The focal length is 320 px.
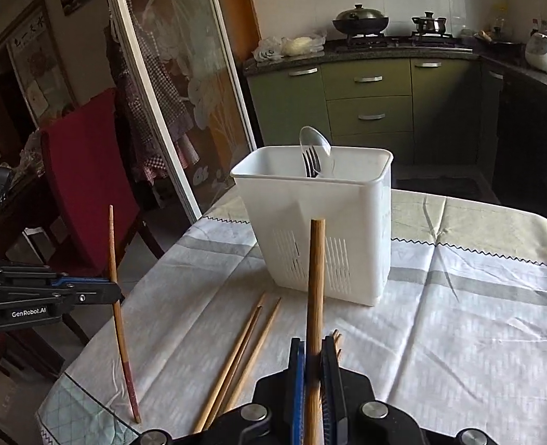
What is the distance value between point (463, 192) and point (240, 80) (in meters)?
1.35

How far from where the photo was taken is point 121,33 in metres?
0.72

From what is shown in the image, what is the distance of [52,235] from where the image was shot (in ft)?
6.15

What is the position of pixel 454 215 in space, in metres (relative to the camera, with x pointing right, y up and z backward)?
(0.258, 0.018, -0.411)

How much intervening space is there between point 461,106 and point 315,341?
1817 millimetres

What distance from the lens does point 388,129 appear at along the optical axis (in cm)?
167.1

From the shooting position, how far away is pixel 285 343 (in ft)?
1.03

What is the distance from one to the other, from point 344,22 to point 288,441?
6.212ft

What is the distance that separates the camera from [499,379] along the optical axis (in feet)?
0.70

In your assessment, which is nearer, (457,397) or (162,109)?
(457,397)

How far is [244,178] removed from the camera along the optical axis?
291 mm

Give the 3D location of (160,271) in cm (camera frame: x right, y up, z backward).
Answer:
(-17.5, -7.0, -47.0)

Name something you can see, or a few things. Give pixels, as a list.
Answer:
- pale chopstick (313, 283)

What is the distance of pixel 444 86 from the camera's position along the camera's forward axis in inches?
55.94

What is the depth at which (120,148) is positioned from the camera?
4.527ft

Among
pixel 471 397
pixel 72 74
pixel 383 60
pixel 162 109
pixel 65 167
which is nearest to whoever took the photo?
pixel 471 397

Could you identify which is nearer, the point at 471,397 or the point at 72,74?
the point at 471,397

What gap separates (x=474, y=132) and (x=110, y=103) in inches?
71.48
